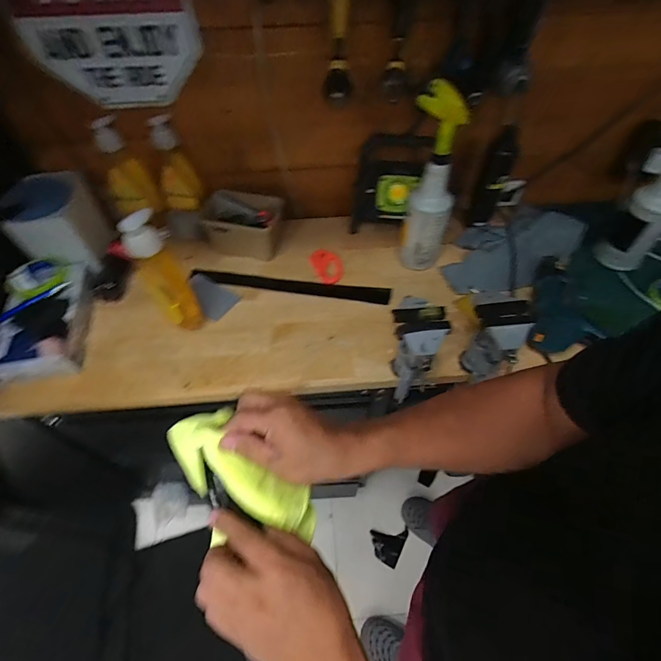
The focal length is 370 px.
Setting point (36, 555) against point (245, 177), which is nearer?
point (245, 177)

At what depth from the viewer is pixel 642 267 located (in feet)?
2.48

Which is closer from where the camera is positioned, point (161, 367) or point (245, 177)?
point (161, 367)

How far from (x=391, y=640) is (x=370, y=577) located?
157mm

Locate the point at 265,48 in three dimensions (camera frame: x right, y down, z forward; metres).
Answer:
(-0.117, -0.509, 0.673)

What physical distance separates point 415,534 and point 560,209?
1026 millimetres

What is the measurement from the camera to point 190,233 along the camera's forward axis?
2.688 feet

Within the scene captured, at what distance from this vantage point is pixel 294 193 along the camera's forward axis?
0.90 m

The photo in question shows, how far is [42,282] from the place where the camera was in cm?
69.7

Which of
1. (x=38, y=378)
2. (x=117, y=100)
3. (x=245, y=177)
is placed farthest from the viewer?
(x=245, y=177)

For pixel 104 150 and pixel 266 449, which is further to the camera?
pixel 104 150

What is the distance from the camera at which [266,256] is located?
80.0cm

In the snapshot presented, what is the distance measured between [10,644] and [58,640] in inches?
4.44

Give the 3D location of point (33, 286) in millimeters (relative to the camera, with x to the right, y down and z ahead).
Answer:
(-548, -81, 689)

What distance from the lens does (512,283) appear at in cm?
75.8

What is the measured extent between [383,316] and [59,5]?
0.76 m

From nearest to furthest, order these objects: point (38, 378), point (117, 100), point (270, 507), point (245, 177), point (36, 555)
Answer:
point (270, 507) → point (38, 378) → point (117, 100) → point (245, 177) → point (36, 555)

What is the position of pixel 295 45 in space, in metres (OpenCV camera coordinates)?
(-0.061, -0.499, 0.652)

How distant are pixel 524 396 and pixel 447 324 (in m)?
0.18

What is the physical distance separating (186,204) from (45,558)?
42.64 inches

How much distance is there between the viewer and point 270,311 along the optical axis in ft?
2.40

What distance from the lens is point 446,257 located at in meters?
0.81

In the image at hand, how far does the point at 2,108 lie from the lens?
2.312 ft
